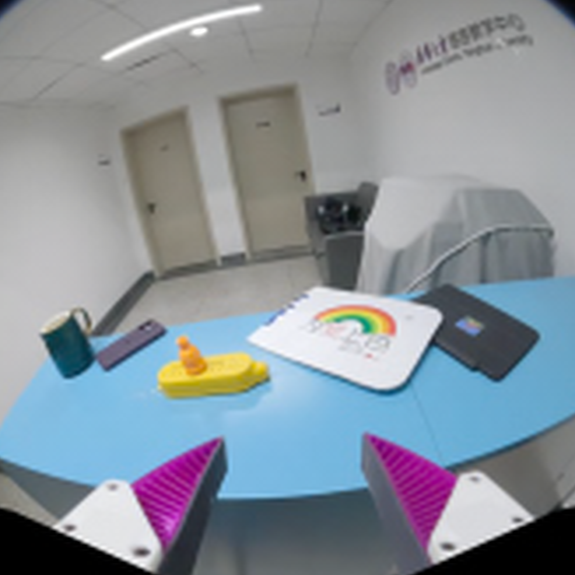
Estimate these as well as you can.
Locate a dark tablet-like slab with one point. Don't guess: give "not visible" if it isn't shown.

(471, 331)

Give the pixel coordinates of the light blue table. Don't guess: give "not visible" if it isn't shown.

(313, 422)

From the viewpoint of this shot, is point (317, 275) under 1.3 m away?

No

Depth estimate for point (229, 292), please. Report lengths in m. Digits only.

2.95

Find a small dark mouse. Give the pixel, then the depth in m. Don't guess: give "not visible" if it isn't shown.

not visible

